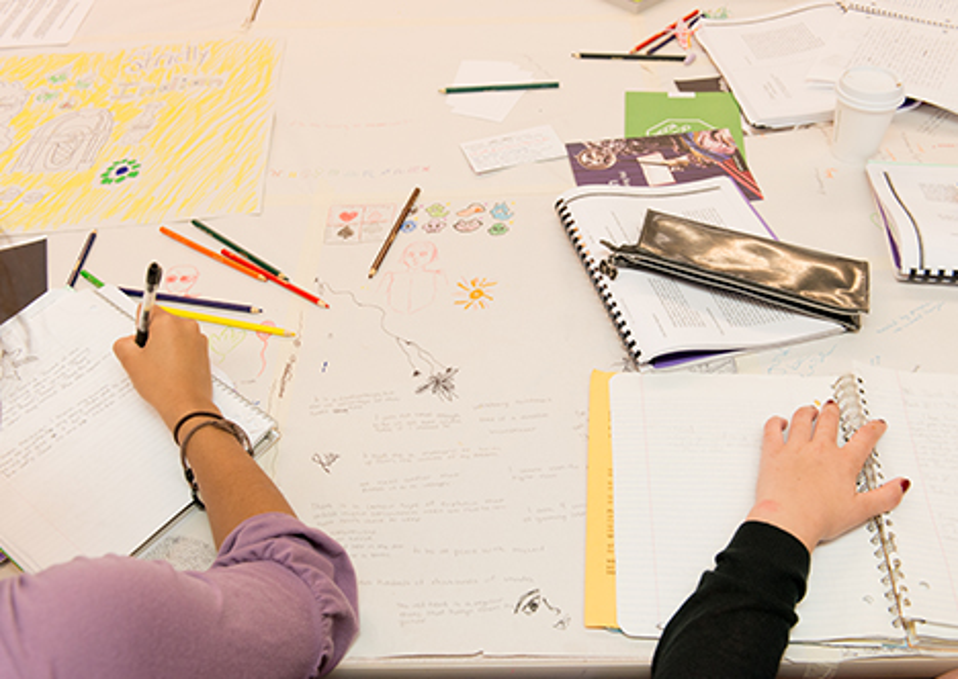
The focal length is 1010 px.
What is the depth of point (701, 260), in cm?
94.4
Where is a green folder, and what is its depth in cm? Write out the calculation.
Position in the image: (682, 113)
Endpoints: (627, 111), (739, 115)
Apparent size = sqrt((739 - 627)^2 + (115 - 111)^2) = 112 px
Real size ≈ 12.7 cm
Depth = focal length * real size / apparent size = 1010 * 12.7 / 112 = 114.5 cm
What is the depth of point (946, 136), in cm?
110.7
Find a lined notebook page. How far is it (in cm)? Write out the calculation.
Position in the image: (713, 498)
Endpoints: (611, 383), (840, 637)
Apparent size = sqrt((840 - 611)^2 + (637 - 383)^2) = 342 px
Real size ≈ 27.7 cm
Depth = focal length * real size / apparent size = 1010 * 27.7 / 342 = 81.8 cm
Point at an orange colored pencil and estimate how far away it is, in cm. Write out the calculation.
Position in the image: (211, 254)
Endpoints: (160, 228), (265, 281)
Apparent size = sqrt((265 - 160)^2 + (281 - 228)^2) = 118 px
Real size ≈ 11.8 cm
Depth = focal length * real size / apparent size = 1010 * 11.8 / 118 = 101.0 cm
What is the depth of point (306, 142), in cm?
113.6
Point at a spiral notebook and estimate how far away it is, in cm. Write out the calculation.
Position in the image: (668, 299)
Endpoints: (565, 193), (774, 346)
Apparent size = sqrt((774 - 565)^2 + (346 - 193)^2) = 259 px
Real size ≈ 23.9 cm
Depth = focal length * real size / apparent size = 1010 * 23.9 / 259 = 93.2 cm
